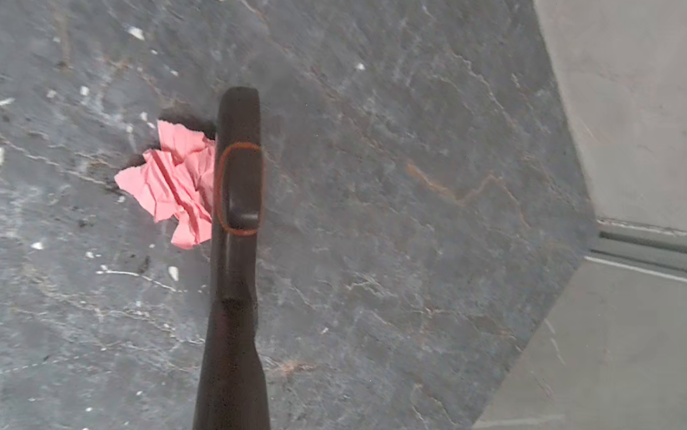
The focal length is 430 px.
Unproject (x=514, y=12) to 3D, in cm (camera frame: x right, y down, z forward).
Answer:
(12.4, -14.6, 40.2)

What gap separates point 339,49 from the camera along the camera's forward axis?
0.29 metres

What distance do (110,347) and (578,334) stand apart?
534 millimetres

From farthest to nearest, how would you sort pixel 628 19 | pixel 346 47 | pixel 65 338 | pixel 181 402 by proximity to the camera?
pixel 628 19 > pixel 346 47 > pixel 181 402 > pixel 65 338

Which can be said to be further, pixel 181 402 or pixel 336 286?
pixel 336 286

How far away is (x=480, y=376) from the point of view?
1.586 feet

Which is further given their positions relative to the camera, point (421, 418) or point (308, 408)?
point (421, 418)

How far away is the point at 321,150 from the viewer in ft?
0.97

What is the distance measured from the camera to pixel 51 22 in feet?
0.58

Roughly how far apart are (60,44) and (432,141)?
10.63 inches

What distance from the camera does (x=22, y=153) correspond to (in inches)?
6.91

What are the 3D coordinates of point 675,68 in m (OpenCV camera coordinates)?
(0.246, -0.103, 0.436)

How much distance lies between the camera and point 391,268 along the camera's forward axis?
364 millimetres

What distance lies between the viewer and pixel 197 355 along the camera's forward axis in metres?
0.26

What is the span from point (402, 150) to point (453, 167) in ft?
0.20

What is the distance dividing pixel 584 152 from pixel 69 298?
504mm

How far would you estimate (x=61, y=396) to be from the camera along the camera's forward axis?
0.660 ft

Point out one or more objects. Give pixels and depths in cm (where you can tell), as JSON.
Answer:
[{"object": "pink paper scrap", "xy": [169, 189], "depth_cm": 22.5}, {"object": "brush", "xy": [239, 176]}]
